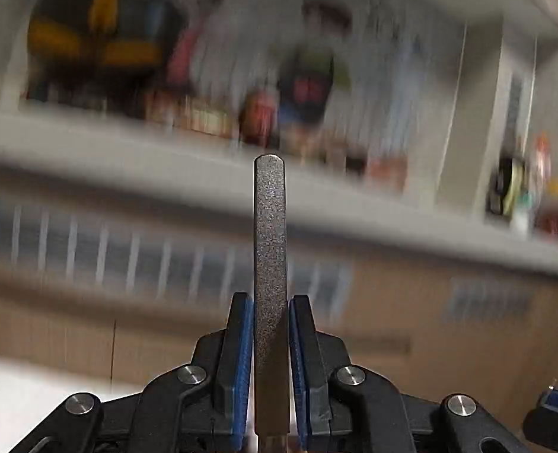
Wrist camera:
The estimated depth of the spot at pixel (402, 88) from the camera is 104 centimetres.
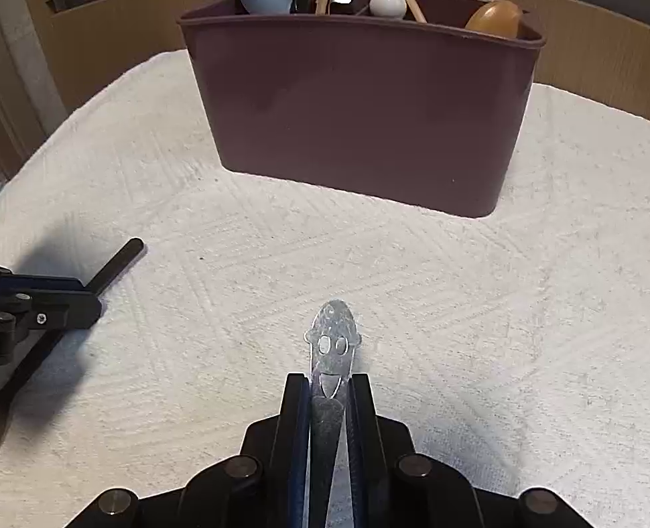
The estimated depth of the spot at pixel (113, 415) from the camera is 16 centimetres.
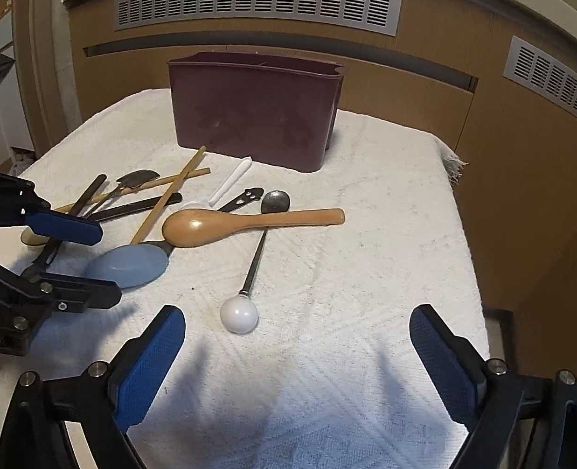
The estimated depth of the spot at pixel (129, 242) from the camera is 21 centimetres.
